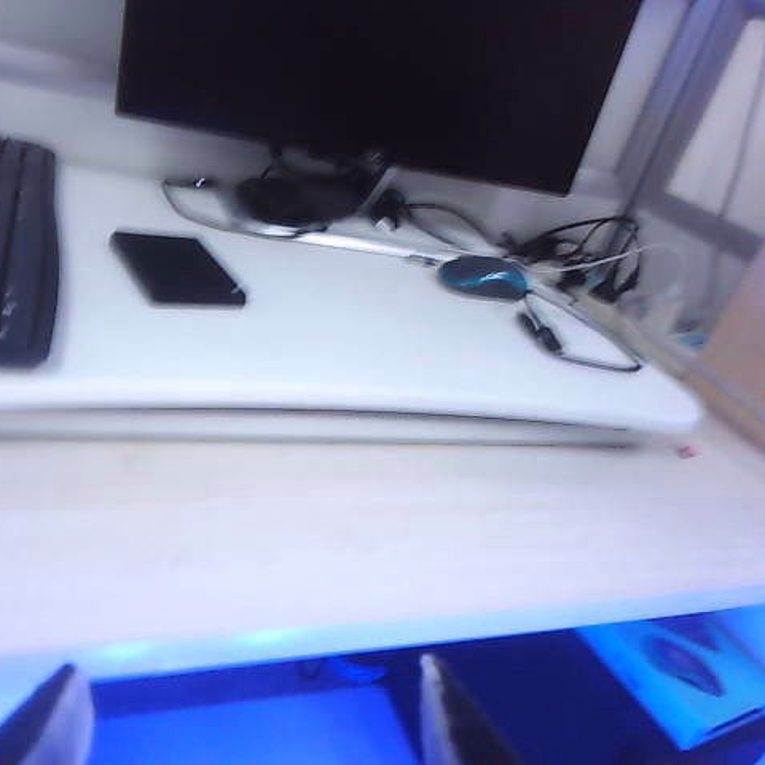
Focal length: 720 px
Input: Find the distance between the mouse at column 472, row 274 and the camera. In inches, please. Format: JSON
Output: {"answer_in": 29.4}
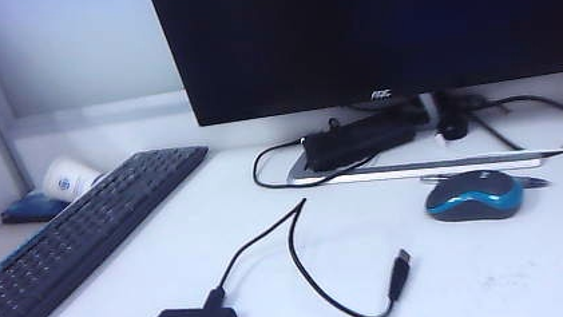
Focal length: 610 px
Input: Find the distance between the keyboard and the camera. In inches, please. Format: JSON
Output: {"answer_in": 25.5}
